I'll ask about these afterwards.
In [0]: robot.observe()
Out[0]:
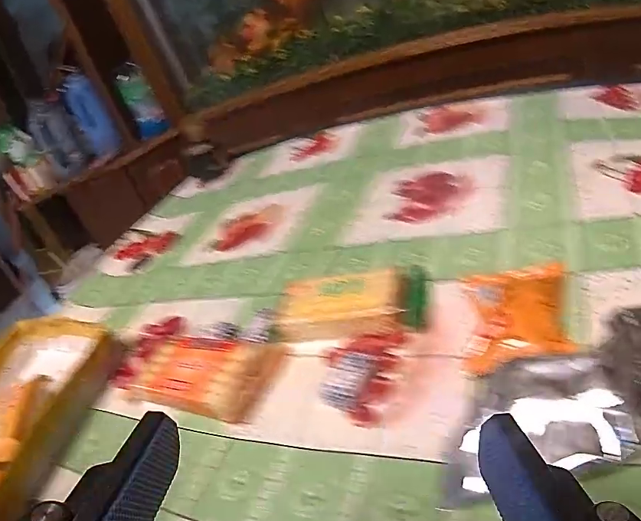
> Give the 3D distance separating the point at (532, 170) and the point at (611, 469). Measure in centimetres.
The segment joining the point at (532, 170) and the point at (611, 469) has a length of 28.7 cm.
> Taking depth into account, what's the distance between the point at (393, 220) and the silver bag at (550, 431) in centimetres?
From the point at (393, 220) to the silver bag at (550, 431) it is 26.0 cm.
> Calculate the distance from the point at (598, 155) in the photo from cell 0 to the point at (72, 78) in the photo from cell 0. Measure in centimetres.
The real-world distance between the point at (598, 155) in the photo from cell 0 and the point at (72, 78) in the photo from cell 0 is approximately 179.1 cm.
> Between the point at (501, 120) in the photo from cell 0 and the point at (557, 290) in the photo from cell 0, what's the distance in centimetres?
The Euclidean distance from the point at (501, 120) in the photo from cell 0 to the point at (557, 290) in the photo from cell 0 measures 30.7 cm.
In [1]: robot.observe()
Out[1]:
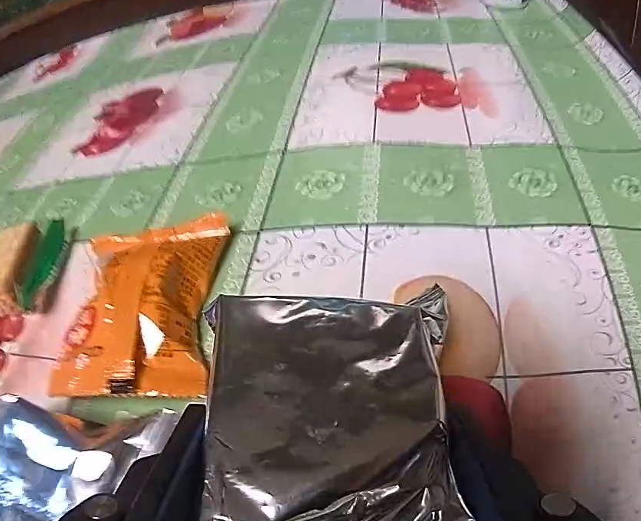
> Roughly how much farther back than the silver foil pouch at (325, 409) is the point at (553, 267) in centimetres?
Seen from the camera, the point at (553, 267) lies further off than the silver foil pouch at (325, 409) by about 5.8 cm.
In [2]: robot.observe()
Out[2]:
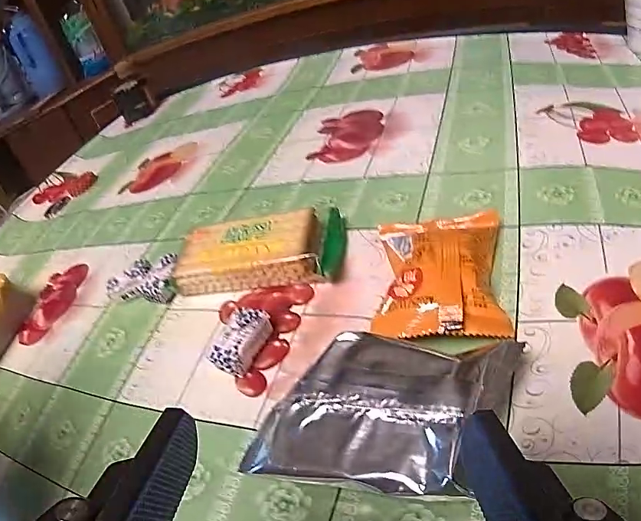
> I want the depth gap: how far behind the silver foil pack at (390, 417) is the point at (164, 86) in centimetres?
Behind the silver foil pack at (390, 417), at a greater camera distance, sits the point at (164, 86), by 122.5 cm.
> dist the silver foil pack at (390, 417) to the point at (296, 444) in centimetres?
From the silver foil pack at (390, 417) to the point at (296, 444) it is 3.8 cm.
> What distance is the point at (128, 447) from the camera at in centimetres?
The depth of the point at (128, 447) is 20.8 cm.
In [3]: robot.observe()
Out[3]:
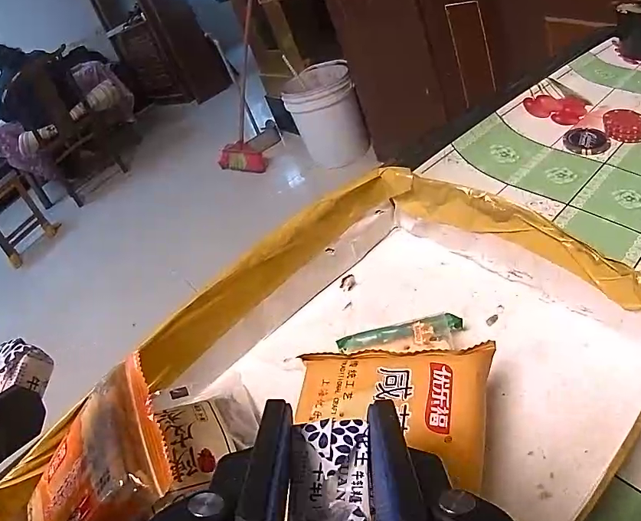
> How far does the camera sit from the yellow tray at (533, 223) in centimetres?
From the viewpoint of this photo, the yellow tray at (533, 223) is 20.2 cm away.
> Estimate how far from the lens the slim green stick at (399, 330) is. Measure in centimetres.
The camera is separated from the slim green stick at (399, 330) by 20.7 cm.
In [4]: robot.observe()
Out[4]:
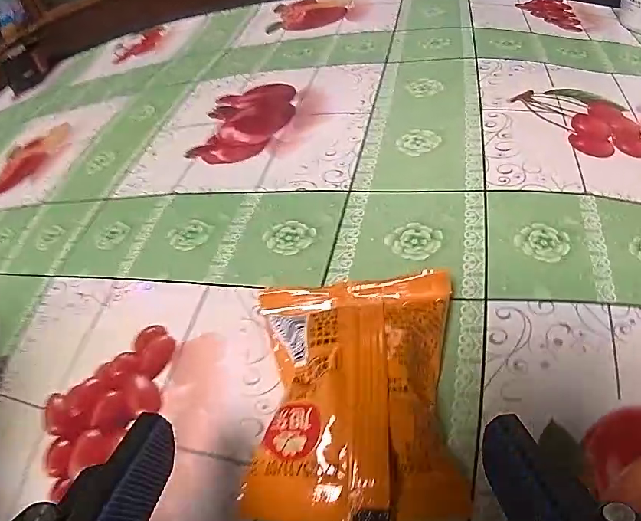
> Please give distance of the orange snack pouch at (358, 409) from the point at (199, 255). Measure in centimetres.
A straight line from the orange snack pouch at (358, 409) to the point at (199, 255) would be 11.1 cm long.
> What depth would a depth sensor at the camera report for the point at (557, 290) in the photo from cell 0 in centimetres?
The depth of the point at (557, 290) in the photo from cell 0 is 24.9 cm.
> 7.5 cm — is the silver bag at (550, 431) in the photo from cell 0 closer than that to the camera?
no
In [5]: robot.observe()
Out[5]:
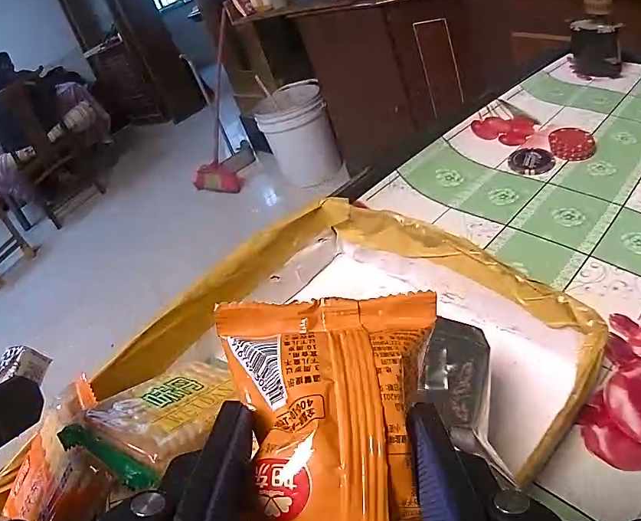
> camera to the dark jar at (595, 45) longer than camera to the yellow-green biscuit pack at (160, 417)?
yes
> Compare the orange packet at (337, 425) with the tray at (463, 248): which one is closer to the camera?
Between the orange packet at (337, 425) and the tray at (463, 248), the lens is nearest to the orange packet.
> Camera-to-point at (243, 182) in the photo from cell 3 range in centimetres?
The depth of the point at (243, 182) in the photo from cell 3 is 215.0 cm.
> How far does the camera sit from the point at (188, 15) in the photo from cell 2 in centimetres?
Along the camera's viewing axis, the point at (188, 15) in the photo from cell 2 is 124.2 cm out.
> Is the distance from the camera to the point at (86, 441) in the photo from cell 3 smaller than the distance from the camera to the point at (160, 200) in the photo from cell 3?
yes
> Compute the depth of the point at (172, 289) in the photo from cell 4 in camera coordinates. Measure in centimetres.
The camera sees the point at (172, 289) in the photo from cell 4 at a depth of 18.9 cm.
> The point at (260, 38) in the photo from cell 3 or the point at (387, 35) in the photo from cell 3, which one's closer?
Between the point at (387, 35) in the photo from cell 3 and the point at (260, 38) in the photo from cell 3, the one closer to the camera is the point at (387, 35) in the photo from cell 3.
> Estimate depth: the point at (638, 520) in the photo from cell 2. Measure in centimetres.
Measured from the camera, the point at (638, 520) in the photo from cell 2 is 11.6 cm away.
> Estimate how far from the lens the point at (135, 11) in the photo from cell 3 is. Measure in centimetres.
The photo places the point at (135, 11) in the photo from cell 3 at a depth of 362.9 cm.
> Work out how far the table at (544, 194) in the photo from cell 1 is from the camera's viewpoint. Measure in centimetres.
The table at (544, 194) in the photo from cell 1 lies at roughly 18.9 cm from the camera.
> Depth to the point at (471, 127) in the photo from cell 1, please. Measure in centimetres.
The camera's distance to the point at (471, 127) in the photo from cell 1 comes out to 23.0 cm.
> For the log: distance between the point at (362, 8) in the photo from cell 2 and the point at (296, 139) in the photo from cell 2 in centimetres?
The distance of the point at (362, 8) in the photo from cell 2 from the point at (296, 139) in the photo from cell 2 is about 87.1 cm.
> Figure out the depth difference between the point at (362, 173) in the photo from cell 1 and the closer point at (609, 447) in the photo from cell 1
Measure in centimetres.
Relative to the point at (609, 447) in the photo from cell 1, the point at (362, 173) in the photo from cell 1 is further back by 10.1 cm.
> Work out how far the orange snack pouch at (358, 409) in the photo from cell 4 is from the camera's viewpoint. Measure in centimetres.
Relative to the camera, the orange snack pouch at (358, 409) in the photo from cell 4 sits at a depth of 11.5 cm.
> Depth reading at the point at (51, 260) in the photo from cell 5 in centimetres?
Along the camera's viewing axis, the point at (51, 260) in the photo from cell 5 is 239.6 cm out.
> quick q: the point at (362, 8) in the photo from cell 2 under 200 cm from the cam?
yes
